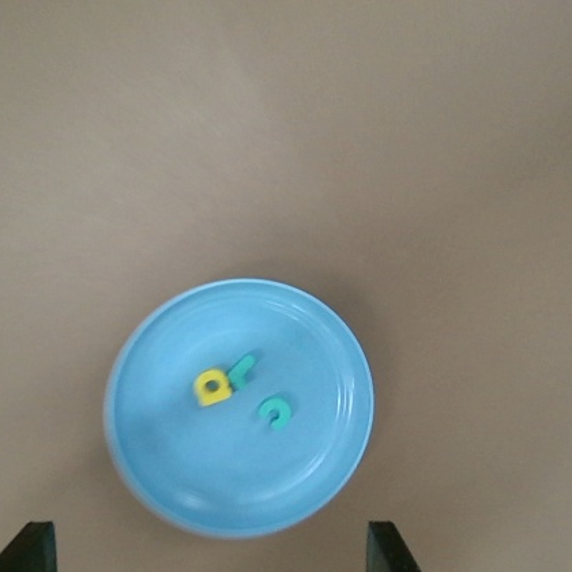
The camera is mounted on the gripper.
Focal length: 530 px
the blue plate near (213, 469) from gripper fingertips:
25.0 cm.
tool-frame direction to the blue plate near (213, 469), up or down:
Down.
